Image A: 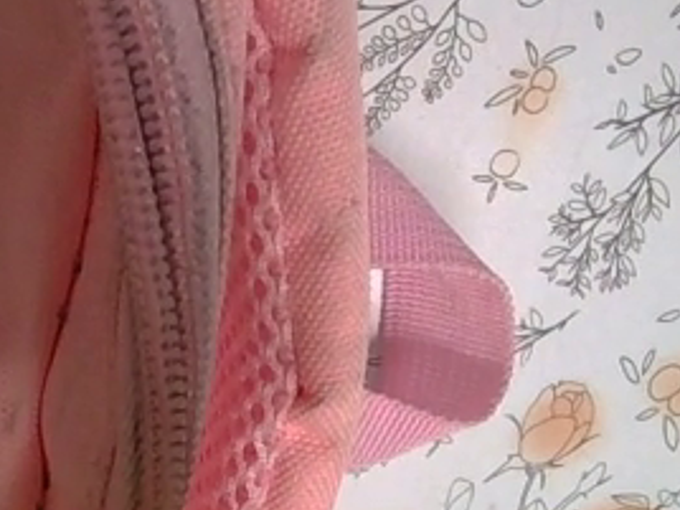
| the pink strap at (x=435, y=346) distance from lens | 7.2 inches |
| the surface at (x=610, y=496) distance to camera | 8.8 inches |
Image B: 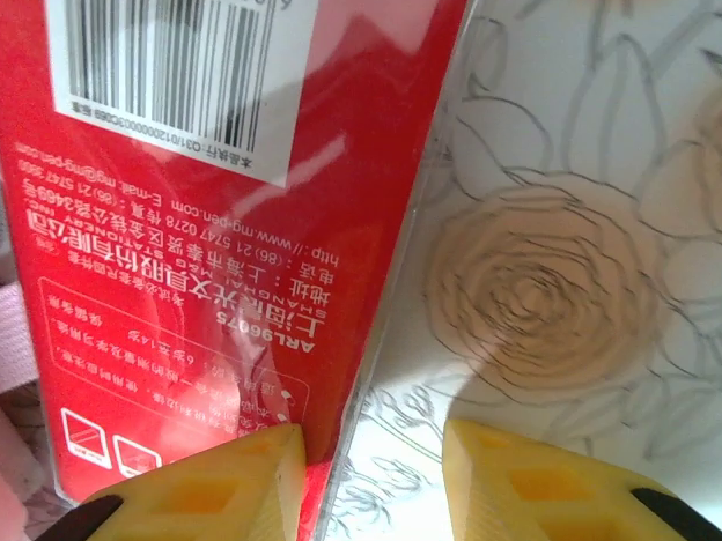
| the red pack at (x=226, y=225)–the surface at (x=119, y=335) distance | 1.6 inches |
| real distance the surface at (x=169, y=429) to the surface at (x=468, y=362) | 2.9 inches |
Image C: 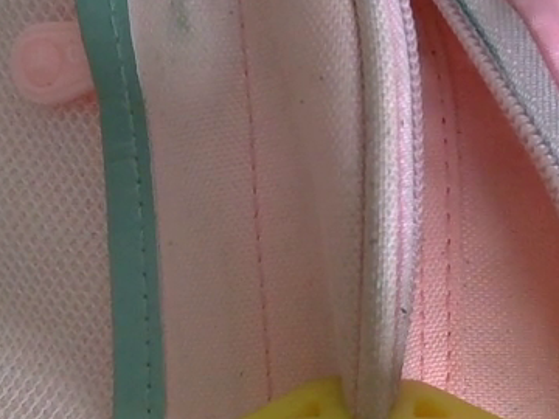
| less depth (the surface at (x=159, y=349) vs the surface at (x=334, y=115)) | The surface at (x=334, y=115) |
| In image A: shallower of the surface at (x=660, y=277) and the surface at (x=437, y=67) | The surface at (x=437, y=67) |
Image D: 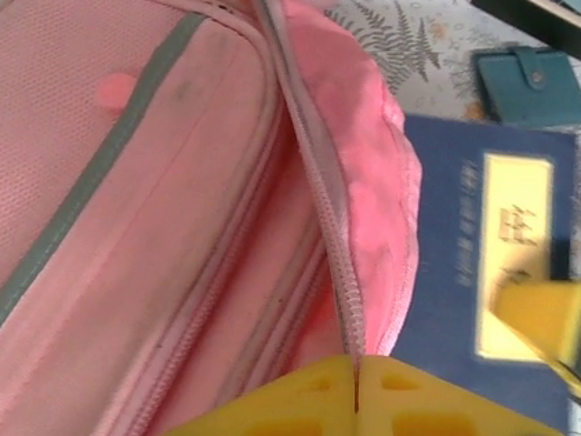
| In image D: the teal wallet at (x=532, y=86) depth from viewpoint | 17.9 inches |
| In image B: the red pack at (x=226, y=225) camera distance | 3.3 inches |
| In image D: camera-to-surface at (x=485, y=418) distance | 2.7 inches |
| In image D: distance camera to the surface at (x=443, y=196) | 9.7 inches |
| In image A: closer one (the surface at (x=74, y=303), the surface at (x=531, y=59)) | The surface at (x=74, y=303) |
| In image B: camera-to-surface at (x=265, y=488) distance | 2.6 inches |
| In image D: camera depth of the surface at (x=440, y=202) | 9.6 inches |
